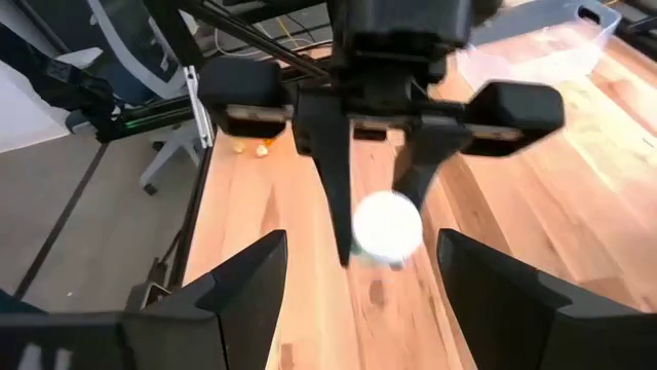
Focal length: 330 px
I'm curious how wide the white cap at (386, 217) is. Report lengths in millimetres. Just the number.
27
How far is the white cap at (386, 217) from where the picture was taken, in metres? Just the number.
0.132
